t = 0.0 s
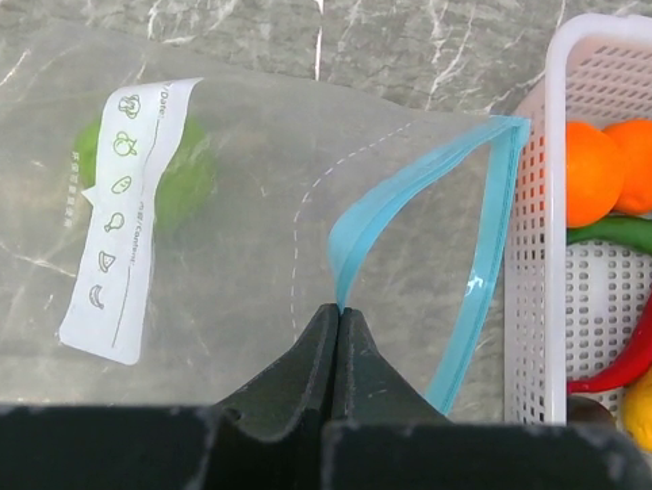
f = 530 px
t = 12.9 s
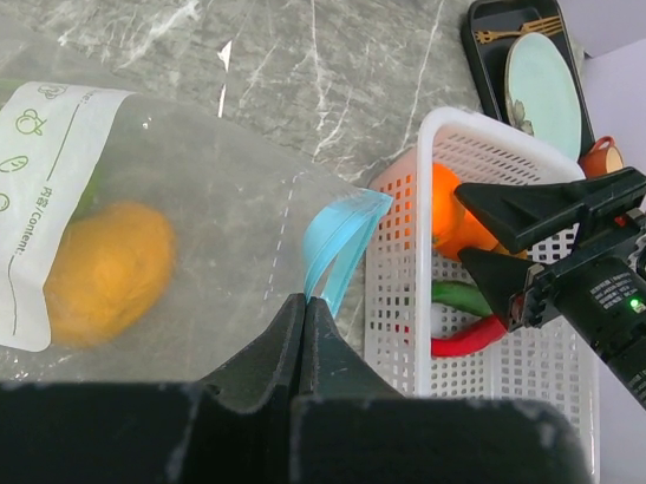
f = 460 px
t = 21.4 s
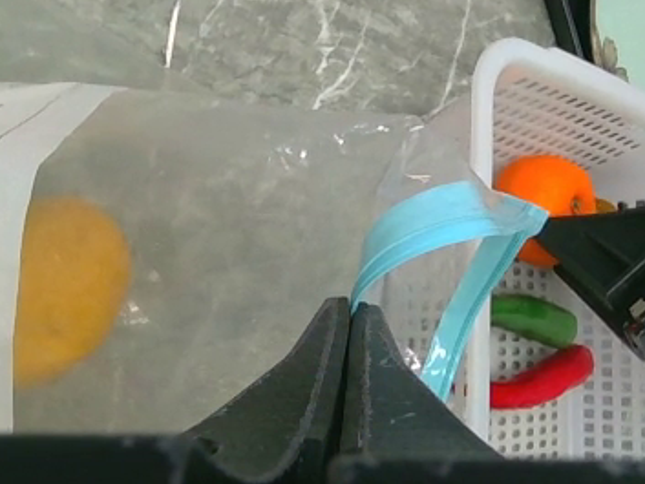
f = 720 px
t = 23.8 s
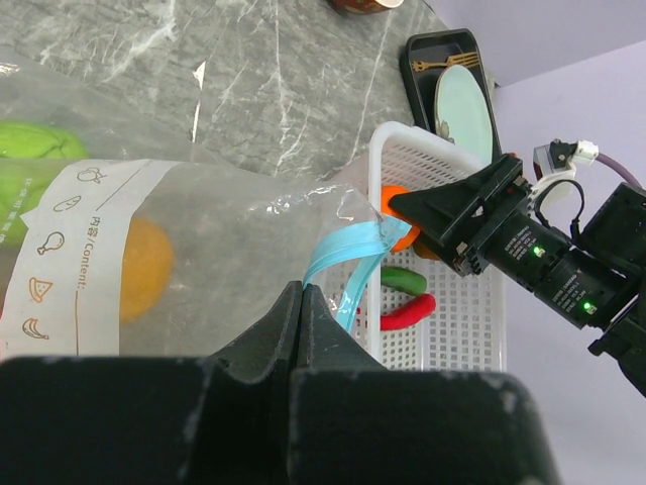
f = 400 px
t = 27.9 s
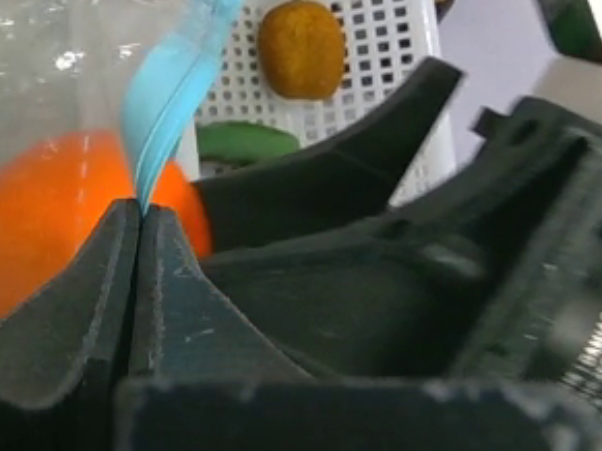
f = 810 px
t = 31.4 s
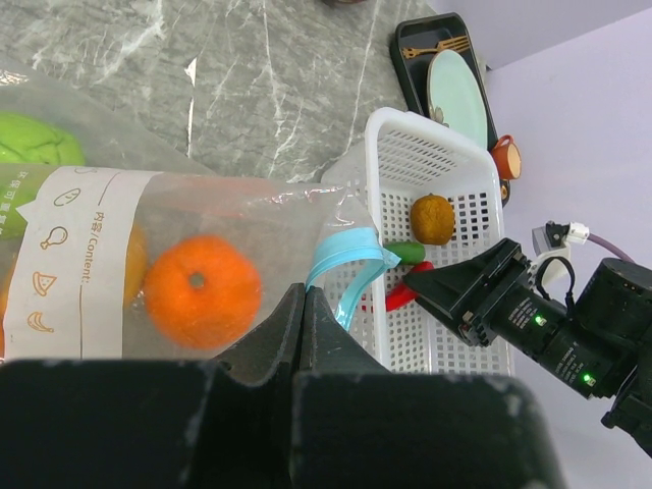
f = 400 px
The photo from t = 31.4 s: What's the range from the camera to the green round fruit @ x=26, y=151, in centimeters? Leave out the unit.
21.3

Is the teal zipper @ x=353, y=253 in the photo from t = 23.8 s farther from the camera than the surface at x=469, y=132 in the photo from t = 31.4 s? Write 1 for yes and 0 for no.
0

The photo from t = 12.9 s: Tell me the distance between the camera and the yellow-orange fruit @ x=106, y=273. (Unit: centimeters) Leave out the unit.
25.7

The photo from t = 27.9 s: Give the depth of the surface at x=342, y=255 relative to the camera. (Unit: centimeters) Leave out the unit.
17.7

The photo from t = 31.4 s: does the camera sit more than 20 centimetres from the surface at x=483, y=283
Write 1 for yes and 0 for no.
1

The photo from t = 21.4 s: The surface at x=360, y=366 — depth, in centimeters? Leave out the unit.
10.6

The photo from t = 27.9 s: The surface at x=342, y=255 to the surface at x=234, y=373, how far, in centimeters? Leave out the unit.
9.9

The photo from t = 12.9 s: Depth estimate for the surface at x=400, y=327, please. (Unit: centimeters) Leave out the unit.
34.2

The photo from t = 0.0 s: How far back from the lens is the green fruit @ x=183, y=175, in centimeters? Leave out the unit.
34.3

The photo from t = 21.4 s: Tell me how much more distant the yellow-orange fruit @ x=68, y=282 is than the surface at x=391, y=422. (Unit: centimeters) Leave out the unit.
18.4

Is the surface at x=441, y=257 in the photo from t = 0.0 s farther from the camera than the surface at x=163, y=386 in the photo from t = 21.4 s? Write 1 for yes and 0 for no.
1

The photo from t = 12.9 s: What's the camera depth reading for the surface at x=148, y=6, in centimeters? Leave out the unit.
32.7

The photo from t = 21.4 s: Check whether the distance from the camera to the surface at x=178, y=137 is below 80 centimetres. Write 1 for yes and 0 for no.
1

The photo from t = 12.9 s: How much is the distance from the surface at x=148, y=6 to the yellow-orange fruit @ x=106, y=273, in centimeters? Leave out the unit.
19.6

